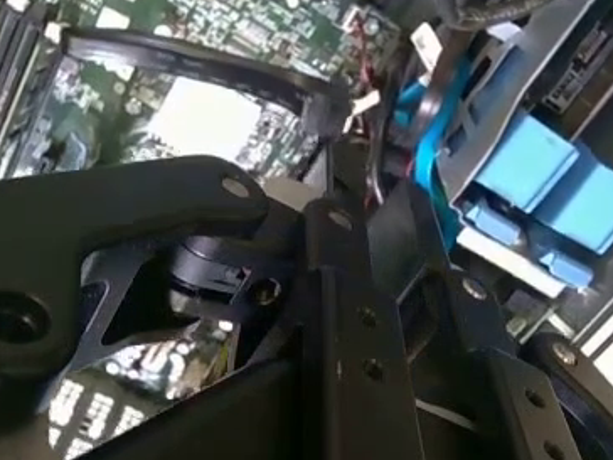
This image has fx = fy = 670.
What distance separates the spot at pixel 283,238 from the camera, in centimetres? 11.3
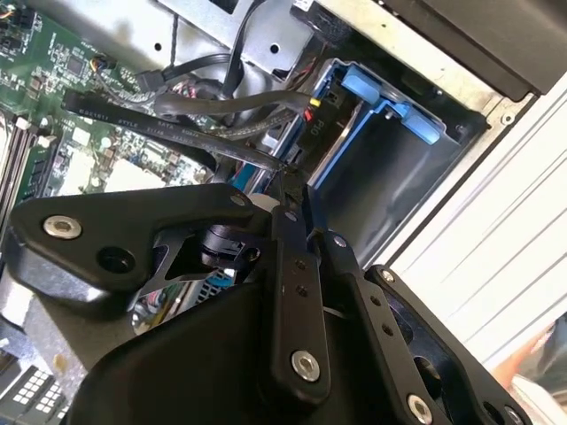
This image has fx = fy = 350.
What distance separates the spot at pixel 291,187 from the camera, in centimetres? 14.7
